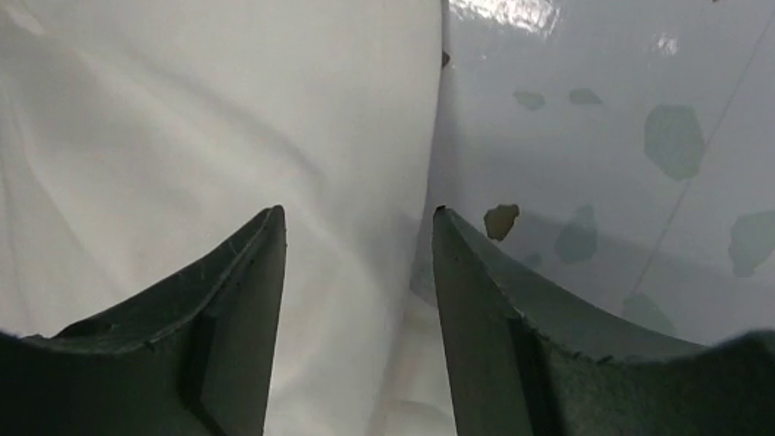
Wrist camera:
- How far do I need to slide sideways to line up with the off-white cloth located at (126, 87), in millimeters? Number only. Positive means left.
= +97
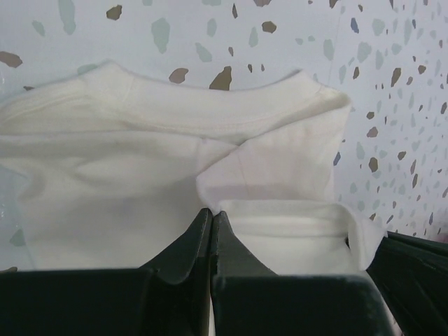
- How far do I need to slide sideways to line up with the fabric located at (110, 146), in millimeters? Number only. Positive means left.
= +58
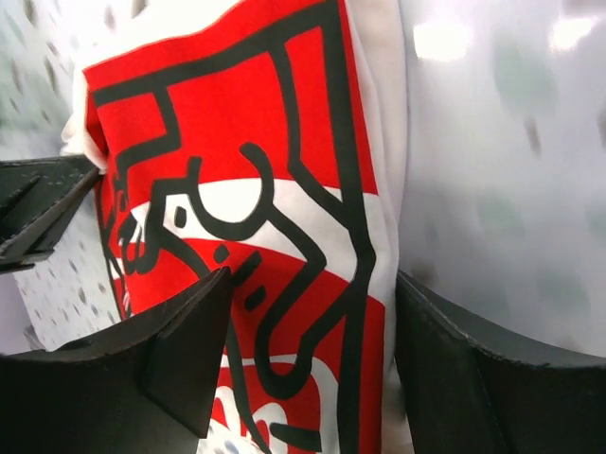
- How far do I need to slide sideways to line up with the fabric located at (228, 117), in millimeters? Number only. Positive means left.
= +31
